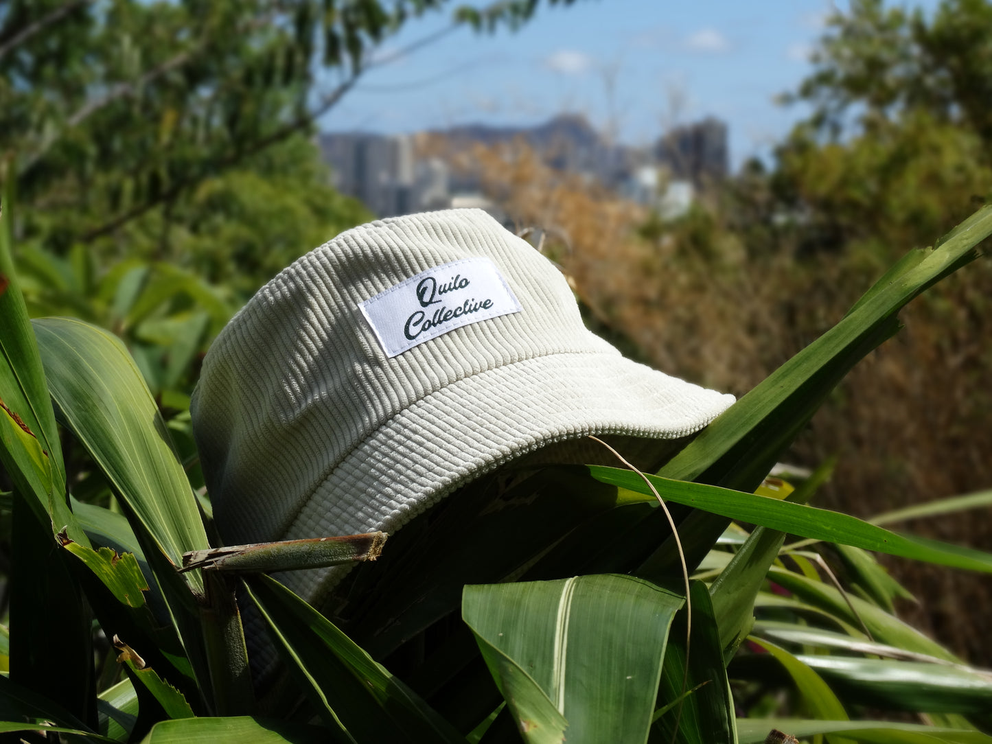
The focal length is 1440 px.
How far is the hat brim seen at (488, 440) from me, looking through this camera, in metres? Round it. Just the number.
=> 0.65
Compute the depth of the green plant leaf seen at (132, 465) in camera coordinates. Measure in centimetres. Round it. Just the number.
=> 67
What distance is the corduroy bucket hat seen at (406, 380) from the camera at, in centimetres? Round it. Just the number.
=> 68
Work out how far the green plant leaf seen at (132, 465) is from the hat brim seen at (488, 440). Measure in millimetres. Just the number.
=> 169
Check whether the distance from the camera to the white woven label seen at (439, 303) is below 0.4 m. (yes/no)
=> No.
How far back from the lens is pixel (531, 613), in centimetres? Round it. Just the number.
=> 61
